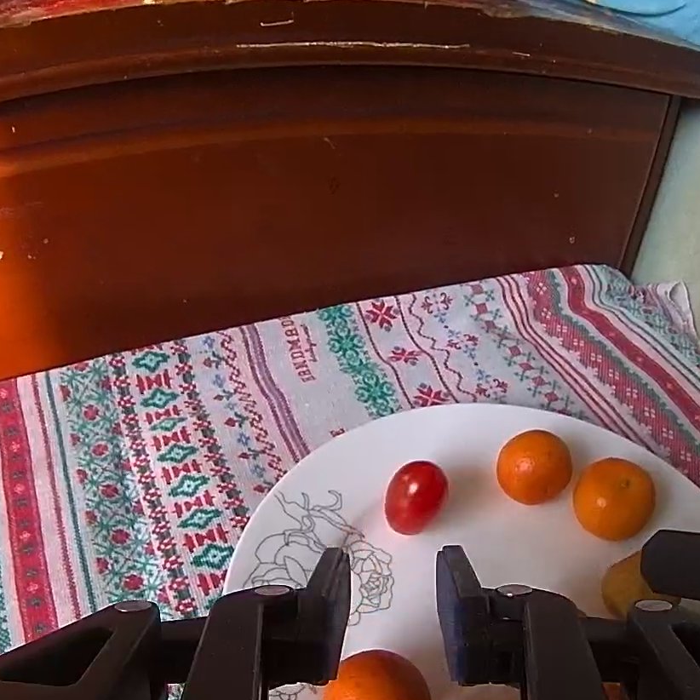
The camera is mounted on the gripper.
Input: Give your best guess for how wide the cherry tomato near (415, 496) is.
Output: Roughly 21 millimeters
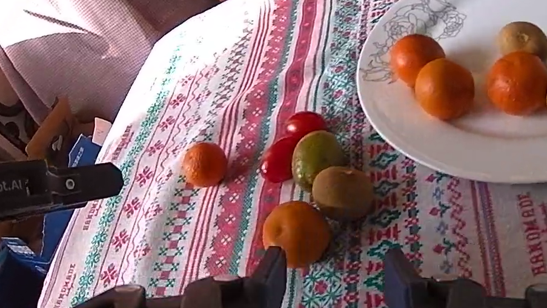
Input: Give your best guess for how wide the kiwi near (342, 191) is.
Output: Roughly 30 millimeters
